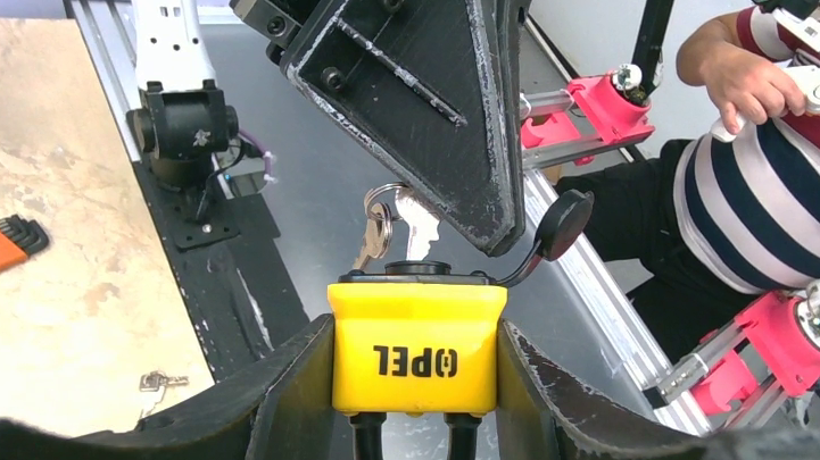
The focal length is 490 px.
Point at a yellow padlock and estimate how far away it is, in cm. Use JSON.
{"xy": [416, 323], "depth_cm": 12.6}
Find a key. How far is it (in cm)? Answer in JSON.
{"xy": [377, 237], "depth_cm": 15.1}
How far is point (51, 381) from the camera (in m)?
0.432
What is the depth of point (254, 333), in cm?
51.9
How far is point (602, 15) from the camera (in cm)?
223.6
